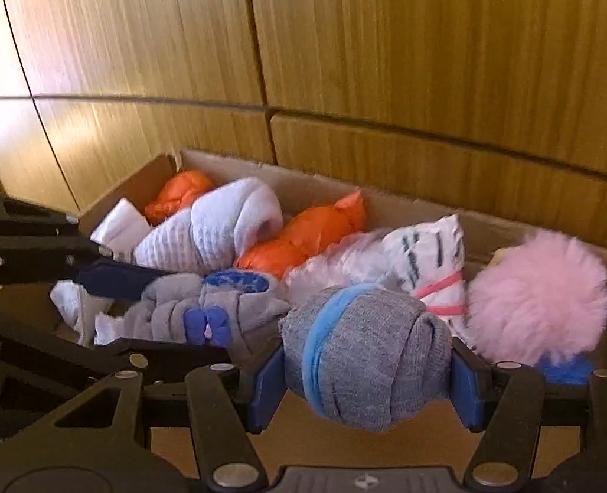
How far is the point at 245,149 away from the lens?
261mm

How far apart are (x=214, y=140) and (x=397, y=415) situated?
214 mm

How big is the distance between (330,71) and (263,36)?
4.0 cm

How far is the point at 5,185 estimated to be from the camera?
0.60 meters

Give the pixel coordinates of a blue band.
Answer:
(320, 343)

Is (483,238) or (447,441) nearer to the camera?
(447,441)

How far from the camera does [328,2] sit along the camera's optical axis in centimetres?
17.1

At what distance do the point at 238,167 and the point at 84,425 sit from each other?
8.16 inches

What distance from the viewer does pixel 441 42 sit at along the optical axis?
157 millimetres

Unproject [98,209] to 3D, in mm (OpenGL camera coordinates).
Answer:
(-125, 21, -246)

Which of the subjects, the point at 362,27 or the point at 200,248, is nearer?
the point at 362,27

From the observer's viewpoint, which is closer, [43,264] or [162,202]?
[43,264]

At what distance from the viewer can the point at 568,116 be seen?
147 mm

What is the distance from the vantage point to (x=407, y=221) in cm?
21.6

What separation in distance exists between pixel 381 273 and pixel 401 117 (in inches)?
2.82

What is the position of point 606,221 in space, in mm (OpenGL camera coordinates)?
(136, 11, -164)

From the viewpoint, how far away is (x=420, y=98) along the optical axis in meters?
0.18

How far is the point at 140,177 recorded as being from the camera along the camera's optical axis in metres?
0.27
